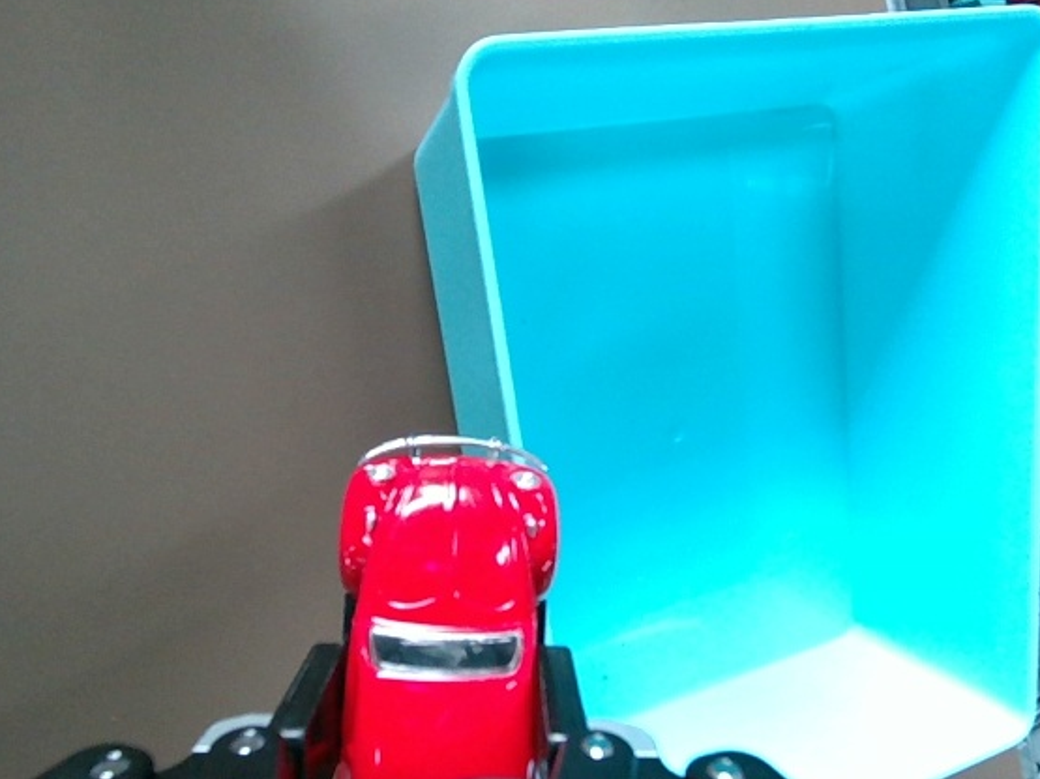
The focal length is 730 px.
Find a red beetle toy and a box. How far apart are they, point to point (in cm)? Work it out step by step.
Red beetle toy: at (446, 527), depth ≈ 14.2 cm
Box: at (739, 255), depth ≈ 37.0 cm
Difference across the image ≈ 17.2 cm
Depth difference = 37.0 − 14.2 = 22.8 cm
Distance = √(difference across the image² + depth difference²) = √(17.2² + 22.8²) = 28.6 cm
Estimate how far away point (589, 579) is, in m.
0.37
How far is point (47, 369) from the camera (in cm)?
26.2
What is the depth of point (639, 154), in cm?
33.9
